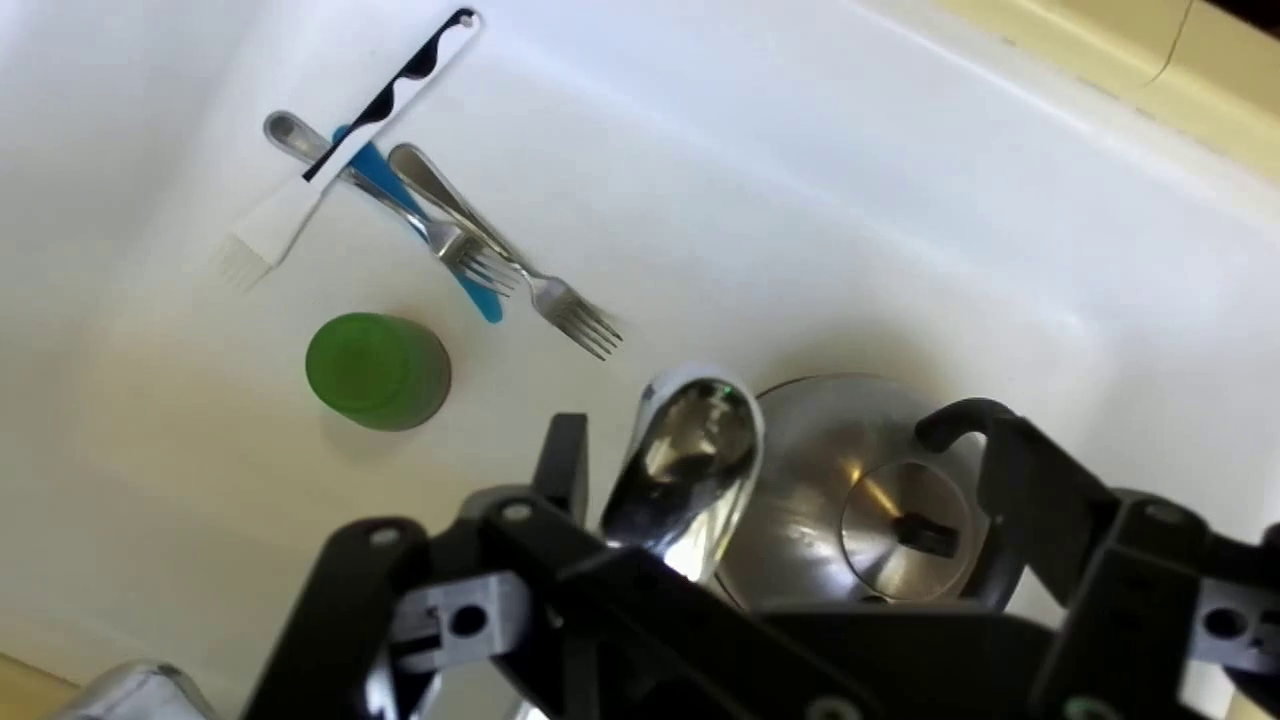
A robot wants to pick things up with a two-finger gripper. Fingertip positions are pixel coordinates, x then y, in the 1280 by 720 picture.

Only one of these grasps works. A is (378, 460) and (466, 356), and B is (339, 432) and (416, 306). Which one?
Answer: B

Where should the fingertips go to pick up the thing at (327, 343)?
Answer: [[369, 432], [389, 301]]

